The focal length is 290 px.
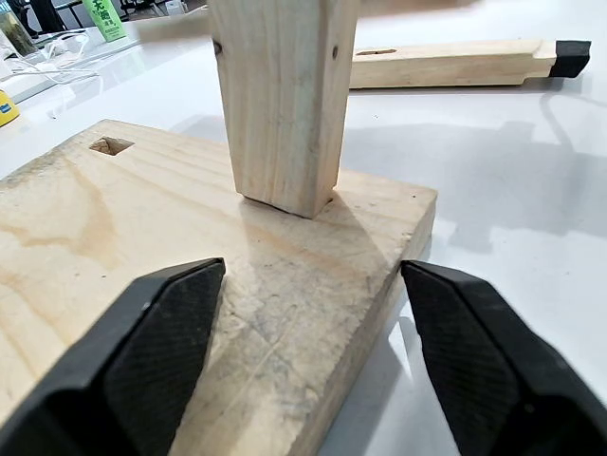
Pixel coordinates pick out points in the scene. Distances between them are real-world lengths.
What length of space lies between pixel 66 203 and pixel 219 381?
5.49 inches

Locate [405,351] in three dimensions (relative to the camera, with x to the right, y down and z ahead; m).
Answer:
(0.035, 0.037, 0.104)

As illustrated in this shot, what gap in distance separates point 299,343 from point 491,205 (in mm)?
117

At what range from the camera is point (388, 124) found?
20.5 centimetres

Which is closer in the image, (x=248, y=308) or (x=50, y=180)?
(x=248, y=308)

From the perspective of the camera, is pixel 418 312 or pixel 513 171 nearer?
pixel 418 312

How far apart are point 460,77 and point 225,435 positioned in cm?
25.7

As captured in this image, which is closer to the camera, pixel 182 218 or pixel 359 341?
pixel 359 341

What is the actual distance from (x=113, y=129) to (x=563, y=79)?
322mm

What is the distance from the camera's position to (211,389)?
7.7 centimetres

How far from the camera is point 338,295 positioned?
88mm

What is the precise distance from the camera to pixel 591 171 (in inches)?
5.55

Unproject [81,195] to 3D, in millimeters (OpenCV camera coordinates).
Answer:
(-122, -28, 154)

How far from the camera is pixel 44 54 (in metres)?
0.613

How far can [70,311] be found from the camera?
0.337ft

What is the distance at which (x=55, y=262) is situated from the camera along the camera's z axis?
122 mm

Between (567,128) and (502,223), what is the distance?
0.092 metres

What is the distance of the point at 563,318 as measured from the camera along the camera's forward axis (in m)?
0.099

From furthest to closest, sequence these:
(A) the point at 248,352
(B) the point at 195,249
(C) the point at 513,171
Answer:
1. (C) the point at 513,171
2. (B) the point at 195,249
3. (A) the point at 248,352

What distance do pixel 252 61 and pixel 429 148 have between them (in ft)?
0.417

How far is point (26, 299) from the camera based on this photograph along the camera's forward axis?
4.36 inches

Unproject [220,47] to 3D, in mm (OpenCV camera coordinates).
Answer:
(-29, -66, 94)

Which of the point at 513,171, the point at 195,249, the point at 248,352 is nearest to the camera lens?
the point at 248,352
